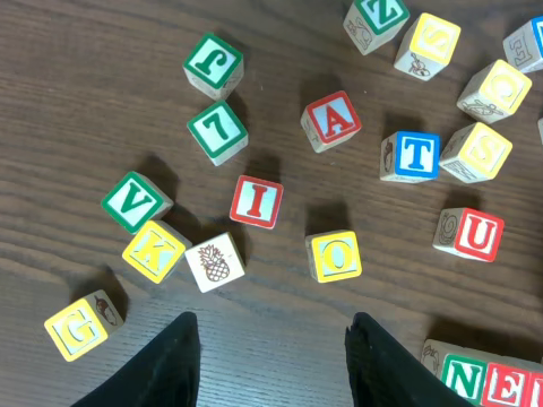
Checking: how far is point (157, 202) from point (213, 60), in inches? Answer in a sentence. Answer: The vector from point (157, 202) to point (213, 60) has a length of 4.0 in.
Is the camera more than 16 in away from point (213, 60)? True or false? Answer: False.
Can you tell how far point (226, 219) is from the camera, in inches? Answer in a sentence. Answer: Measured from the camera, point (226, 219) is 10.5 in away.
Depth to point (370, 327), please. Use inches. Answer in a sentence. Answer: The scene depth at point (370, 327) is 3.2 in.
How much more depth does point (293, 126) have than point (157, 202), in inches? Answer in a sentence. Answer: The depth gap between point (157, 202) and the farther point (293, 126) is 1.5 in.
